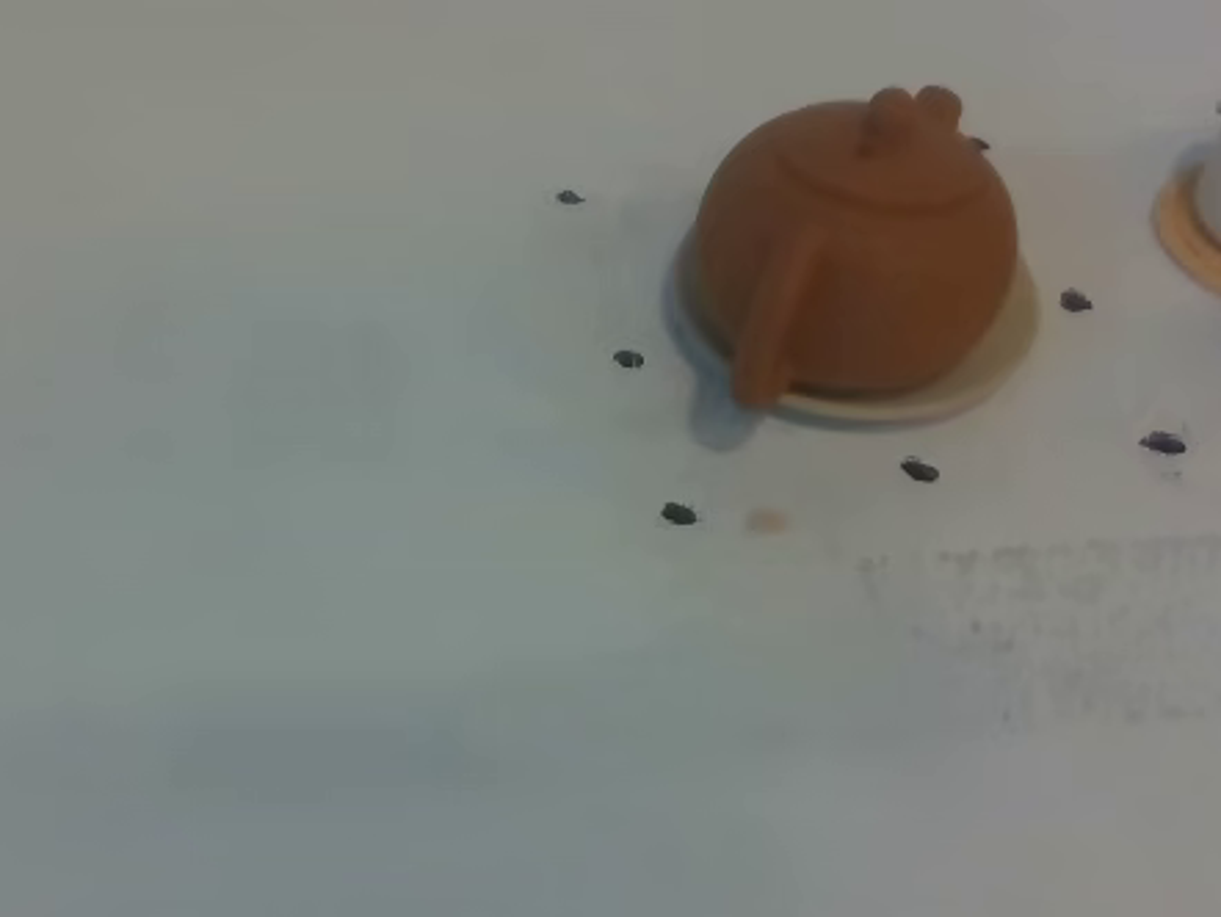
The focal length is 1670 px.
The real width of the teapot at x=852, y=247 is roughly 0.08 meters.
The teapot at x=852, y=247 sits 0.43 meters from the camera.
